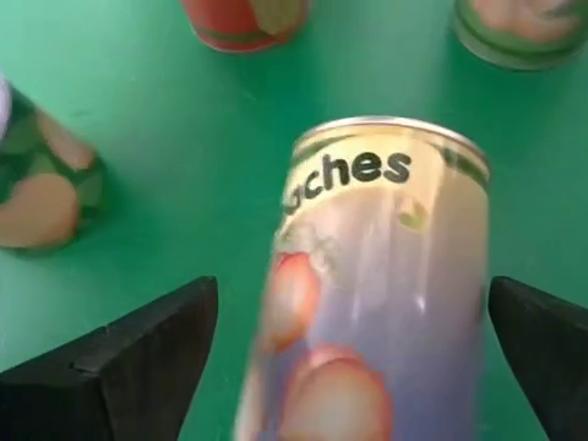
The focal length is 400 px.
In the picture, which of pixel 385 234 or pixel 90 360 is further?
pixel 385 234

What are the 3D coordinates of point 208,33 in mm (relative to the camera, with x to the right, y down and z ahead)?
(-42, -94, 203)

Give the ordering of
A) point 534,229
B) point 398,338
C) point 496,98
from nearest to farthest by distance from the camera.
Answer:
point 398,338, point 534,229, point 496,98

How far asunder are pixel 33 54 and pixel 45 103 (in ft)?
0.122

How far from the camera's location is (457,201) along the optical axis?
0.340 feet

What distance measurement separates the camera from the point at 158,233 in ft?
0.594

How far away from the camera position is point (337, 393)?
0.088 metres

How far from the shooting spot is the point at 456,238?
0.101m

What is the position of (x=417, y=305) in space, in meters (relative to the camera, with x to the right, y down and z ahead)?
(0.030, 0.021, 0.094)

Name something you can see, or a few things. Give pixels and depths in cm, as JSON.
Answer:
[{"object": "can", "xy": [377, 308], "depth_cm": 9.3}]

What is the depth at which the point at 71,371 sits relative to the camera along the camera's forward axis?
6.0cm

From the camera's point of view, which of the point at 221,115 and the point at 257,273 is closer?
the point at 257,273

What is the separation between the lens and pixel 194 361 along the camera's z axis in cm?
9.2

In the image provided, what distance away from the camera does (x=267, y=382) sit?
0.099m

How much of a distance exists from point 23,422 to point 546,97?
21.0 cm

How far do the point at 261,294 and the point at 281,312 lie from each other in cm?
6.2

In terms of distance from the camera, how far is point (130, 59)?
21.9 centimetres

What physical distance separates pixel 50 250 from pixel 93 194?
0.032 m
